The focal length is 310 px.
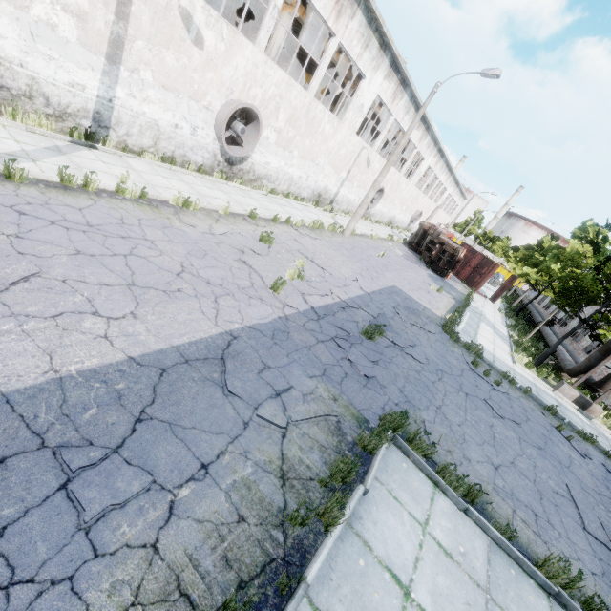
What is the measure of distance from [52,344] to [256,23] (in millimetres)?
37719

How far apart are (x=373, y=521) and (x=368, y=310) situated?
701 cm

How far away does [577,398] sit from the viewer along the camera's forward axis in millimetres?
13781

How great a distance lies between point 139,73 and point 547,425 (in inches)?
704

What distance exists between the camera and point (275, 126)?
609 inches

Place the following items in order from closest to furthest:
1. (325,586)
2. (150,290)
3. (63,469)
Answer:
1. (63,469)
2. (325,586)
3. (150,290)

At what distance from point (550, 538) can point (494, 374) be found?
21.9 feet

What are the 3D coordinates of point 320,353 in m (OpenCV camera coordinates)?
(0.33, 1.07, 6.80)

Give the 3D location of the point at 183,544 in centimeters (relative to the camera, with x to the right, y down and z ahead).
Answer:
(-116, 227, 290)

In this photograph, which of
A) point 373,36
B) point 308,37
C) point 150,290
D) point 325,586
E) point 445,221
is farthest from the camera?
point 445,221

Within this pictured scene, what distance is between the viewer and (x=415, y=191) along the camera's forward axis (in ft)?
123

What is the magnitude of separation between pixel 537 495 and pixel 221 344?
24.4 ft

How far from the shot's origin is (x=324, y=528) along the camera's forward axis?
3.69 metres

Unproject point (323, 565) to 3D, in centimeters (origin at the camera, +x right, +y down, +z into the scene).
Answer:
(19, 287, 337)

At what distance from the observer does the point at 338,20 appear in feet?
46.5

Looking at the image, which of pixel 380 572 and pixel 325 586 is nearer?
pixel 325 586

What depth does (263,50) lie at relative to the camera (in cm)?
1249

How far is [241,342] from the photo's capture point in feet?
18.8

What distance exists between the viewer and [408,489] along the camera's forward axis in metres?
4.88

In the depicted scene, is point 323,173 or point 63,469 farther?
point 323,173

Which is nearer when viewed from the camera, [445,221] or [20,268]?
[20,268]

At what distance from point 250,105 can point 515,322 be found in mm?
26363

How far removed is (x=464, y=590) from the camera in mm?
3967
